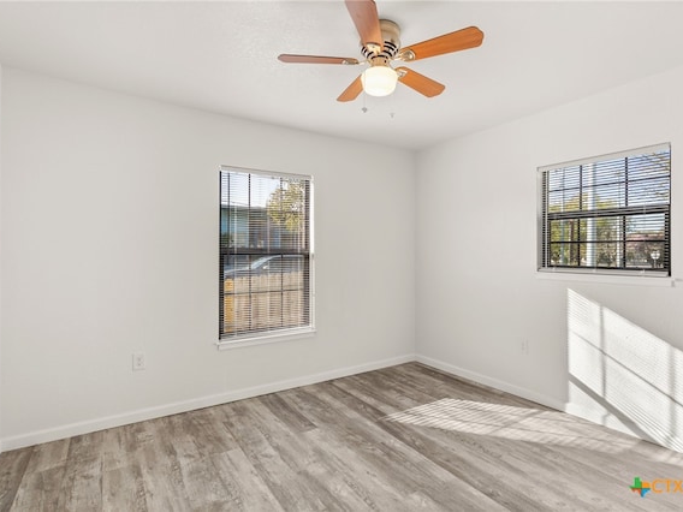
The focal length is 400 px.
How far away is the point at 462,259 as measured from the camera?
4.23 meters

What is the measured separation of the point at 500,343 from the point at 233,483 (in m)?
2.69

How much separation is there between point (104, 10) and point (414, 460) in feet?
10.3

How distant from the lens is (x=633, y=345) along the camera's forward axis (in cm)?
286

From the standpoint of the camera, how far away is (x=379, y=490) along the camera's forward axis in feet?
7.29

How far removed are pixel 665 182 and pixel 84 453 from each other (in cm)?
439

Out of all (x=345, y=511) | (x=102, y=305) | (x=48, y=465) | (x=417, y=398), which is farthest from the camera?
(x=417, y=398)

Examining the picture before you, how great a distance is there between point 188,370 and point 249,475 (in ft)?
4.21

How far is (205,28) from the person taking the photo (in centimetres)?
223

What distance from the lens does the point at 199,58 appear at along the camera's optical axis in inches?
101

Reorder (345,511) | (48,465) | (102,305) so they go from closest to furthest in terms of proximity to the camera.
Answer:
(345,511) → (48,465) → (102,305)

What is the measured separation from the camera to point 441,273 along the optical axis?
14.7ft

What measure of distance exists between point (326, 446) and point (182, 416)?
4.29 ft

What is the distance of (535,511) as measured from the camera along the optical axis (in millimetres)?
2020

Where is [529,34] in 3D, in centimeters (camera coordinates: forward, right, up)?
(225, 107, 127)

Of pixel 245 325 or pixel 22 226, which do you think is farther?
pixel 245 325

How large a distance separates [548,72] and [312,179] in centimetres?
226

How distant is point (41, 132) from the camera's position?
2.82 meters

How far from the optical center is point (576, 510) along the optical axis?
2022 mm

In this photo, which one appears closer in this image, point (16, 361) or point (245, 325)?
point (16, 361)

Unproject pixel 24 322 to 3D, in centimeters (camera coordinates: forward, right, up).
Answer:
(276, -217, -46)

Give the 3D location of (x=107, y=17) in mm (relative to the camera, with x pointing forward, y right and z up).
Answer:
(2137, -1245, 1272)
